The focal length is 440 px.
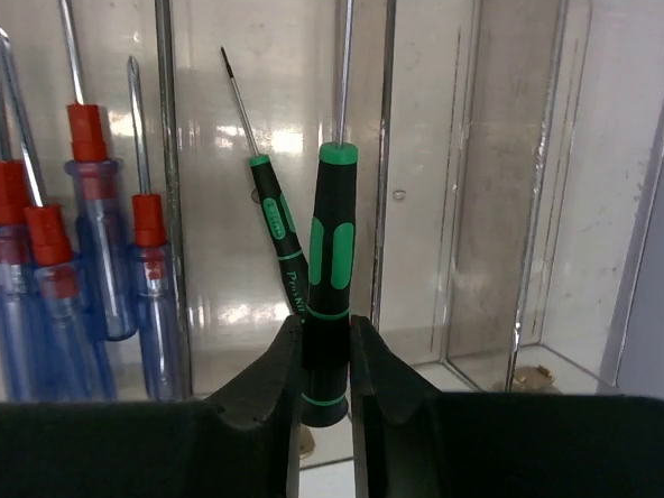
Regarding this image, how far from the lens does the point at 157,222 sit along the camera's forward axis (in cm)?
19.5

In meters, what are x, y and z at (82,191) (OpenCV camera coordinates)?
(-0.103, -0.024, 0.181)

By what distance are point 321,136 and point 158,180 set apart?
0.08 m

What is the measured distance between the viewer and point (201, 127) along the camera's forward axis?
0.20 m

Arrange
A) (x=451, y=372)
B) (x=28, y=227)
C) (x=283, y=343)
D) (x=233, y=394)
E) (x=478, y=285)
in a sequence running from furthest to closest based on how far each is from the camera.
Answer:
(x=451, y=372)
(x=478, y=285)
(x=28, y=227)
(x=283, y=343)
(x=233, y=394)

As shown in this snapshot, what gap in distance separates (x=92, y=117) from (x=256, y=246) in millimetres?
92

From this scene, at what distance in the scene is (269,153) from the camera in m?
0.22

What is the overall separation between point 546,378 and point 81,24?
0.30 meters

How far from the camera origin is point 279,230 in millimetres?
217

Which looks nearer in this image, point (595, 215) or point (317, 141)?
point (317, 141)

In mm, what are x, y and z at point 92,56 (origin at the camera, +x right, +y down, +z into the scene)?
(-100, -81, 184)

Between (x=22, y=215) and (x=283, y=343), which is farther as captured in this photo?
(x=22, y=215)

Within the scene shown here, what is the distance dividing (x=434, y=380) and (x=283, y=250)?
0.13 m

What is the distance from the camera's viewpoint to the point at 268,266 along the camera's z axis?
0.23m

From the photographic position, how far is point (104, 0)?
18.1cm

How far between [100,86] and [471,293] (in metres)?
0.21

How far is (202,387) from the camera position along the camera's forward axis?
23.5 centimetres

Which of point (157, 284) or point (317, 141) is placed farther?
point (317, 141)

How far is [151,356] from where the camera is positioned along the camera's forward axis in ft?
0.67

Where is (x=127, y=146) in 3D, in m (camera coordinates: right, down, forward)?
(-0.091, -0.046, 0.196)

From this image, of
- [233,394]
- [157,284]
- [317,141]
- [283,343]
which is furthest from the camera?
[317,141]

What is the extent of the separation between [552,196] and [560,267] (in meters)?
0.05

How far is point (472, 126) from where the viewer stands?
247 mm
